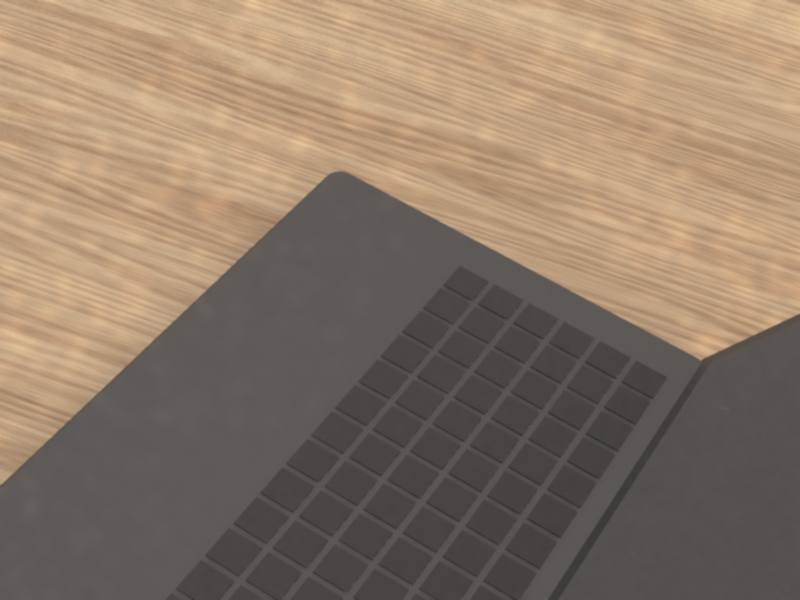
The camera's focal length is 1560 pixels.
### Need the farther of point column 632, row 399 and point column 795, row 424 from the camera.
point column 632, row 399

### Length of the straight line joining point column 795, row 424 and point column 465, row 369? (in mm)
166

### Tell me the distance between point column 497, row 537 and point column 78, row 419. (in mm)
180

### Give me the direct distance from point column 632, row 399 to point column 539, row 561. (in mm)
104

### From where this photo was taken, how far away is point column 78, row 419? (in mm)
646

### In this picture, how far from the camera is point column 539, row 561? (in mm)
632

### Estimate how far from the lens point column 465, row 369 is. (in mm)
699

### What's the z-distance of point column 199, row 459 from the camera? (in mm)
641

